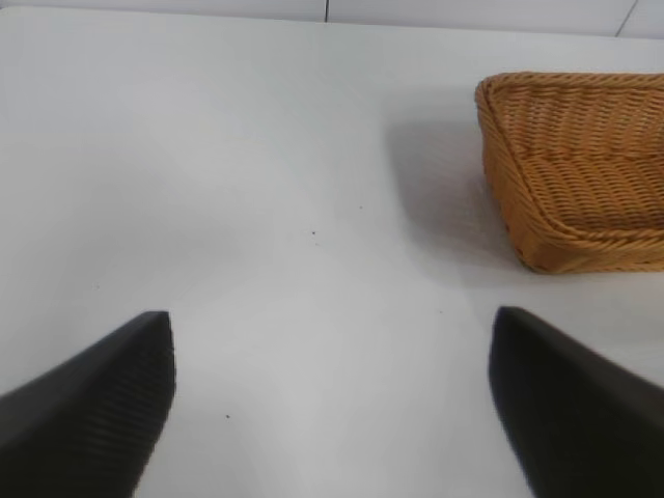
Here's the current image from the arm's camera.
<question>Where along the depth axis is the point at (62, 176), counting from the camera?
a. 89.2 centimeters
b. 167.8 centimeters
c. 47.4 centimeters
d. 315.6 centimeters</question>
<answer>c</answer>
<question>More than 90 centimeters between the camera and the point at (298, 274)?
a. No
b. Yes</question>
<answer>a</answer>
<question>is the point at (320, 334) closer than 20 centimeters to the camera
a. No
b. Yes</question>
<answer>a</answer>
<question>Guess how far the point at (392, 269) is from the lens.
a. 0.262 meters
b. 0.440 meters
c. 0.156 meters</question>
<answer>b</answer>
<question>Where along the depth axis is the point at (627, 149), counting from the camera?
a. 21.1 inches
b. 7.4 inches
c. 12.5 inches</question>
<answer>a</answer>
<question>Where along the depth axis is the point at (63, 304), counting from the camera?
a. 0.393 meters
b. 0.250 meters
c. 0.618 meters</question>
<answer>a</answer>
